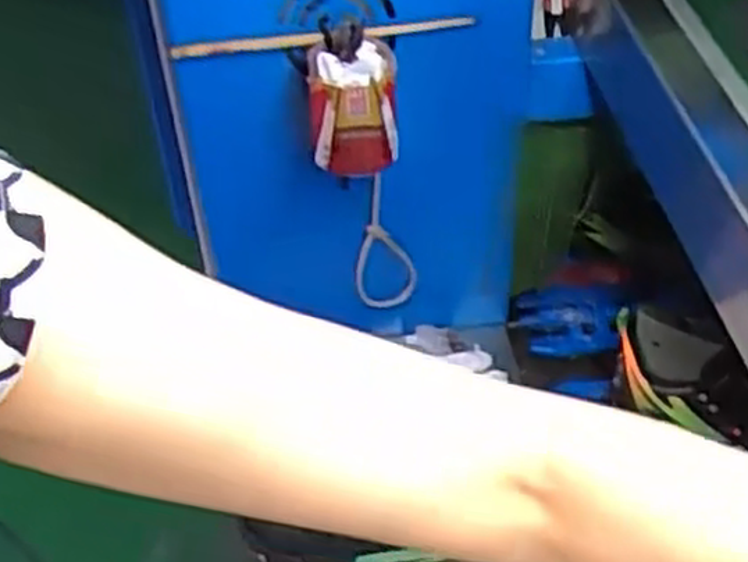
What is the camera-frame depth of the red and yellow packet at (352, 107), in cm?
77.4
